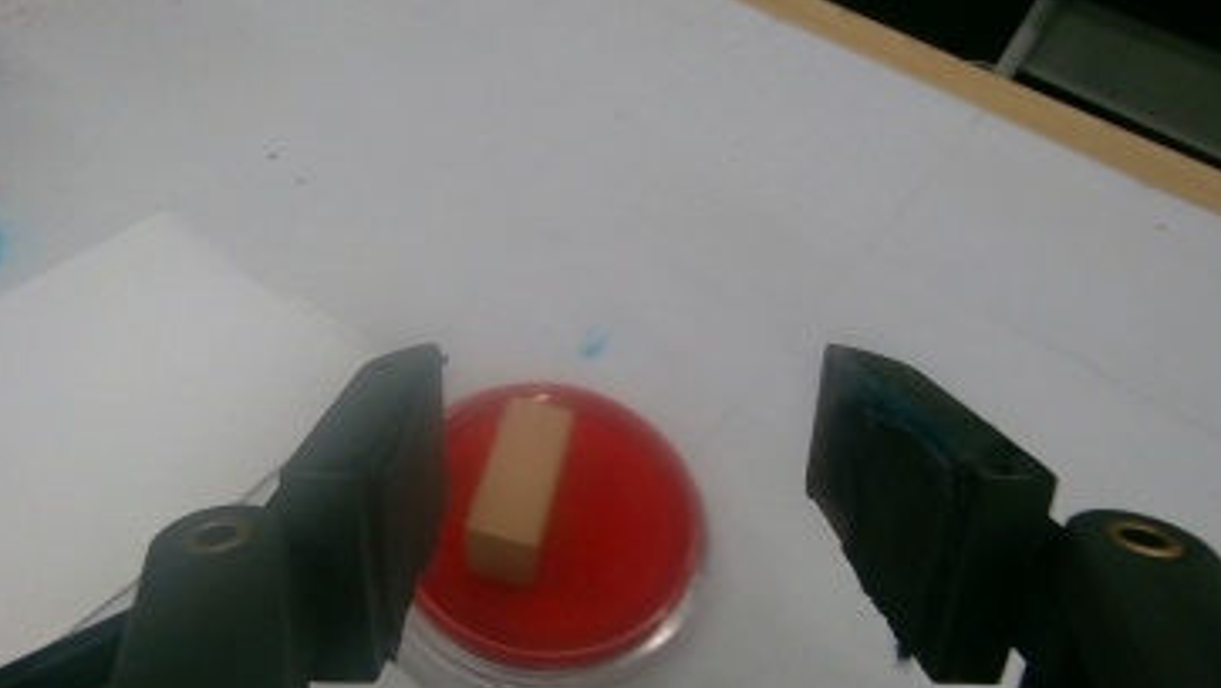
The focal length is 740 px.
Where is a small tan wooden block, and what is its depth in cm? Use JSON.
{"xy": [507, 527], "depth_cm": 14.7}
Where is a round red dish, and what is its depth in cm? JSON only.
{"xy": [618, 561], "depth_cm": 17.1}
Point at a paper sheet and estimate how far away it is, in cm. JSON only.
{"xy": [89, 413], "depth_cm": 19.3}
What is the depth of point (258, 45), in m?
0.32
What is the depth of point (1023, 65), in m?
1.41
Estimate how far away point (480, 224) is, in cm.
26.1
